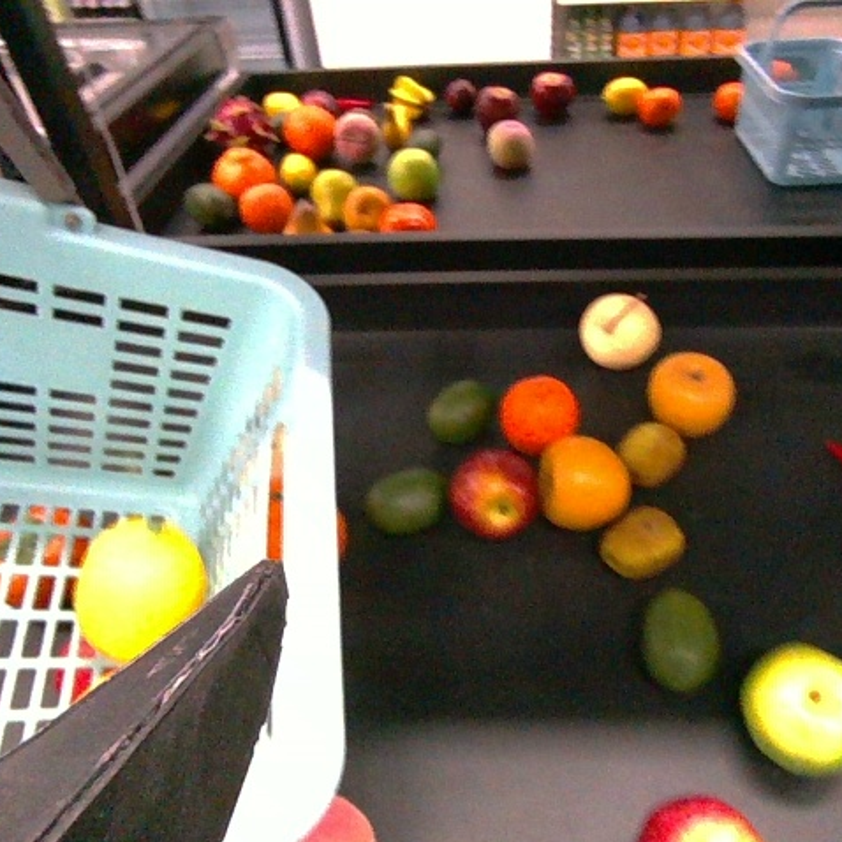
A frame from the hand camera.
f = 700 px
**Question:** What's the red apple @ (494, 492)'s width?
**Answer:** 8.4 cm

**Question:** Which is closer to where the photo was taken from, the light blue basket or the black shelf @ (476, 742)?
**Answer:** The light blue basket

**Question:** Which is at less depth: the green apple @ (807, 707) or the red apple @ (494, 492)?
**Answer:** The green apple

